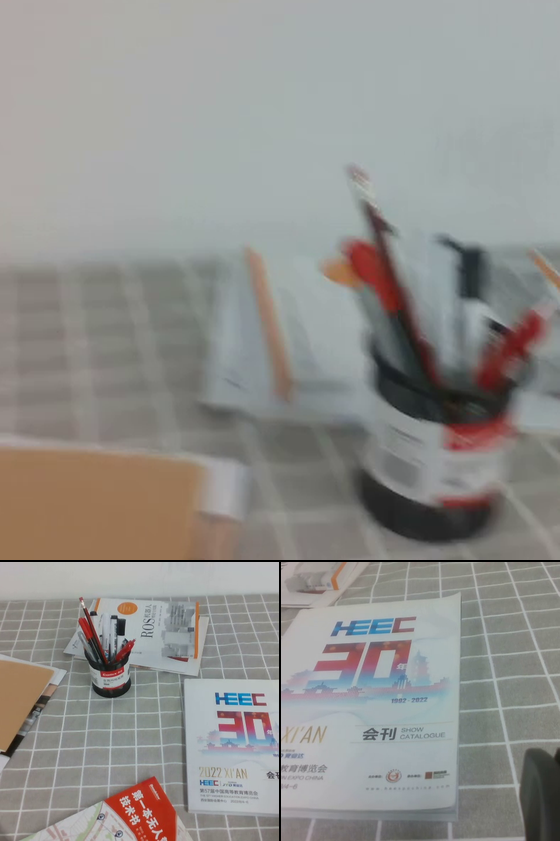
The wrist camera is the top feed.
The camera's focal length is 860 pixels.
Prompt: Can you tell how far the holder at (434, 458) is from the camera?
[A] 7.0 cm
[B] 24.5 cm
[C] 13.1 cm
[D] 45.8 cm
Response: D

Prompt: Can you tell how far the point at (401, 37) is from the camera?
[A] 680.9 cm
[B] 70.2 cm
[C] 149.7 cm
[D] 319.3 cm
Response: B

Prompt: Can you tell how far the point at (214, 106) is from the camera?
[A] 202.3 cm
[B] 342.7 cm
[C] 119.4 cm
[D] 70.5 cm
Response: D

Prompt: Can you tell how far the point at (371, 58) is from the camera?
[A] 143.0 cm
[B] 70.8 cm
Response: B

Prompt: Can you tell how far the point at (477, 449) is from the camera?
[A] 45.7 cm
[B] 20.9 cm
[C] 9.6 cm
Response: A

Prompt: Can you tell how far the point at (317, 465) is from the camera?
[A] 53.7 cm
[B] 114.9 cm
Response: A

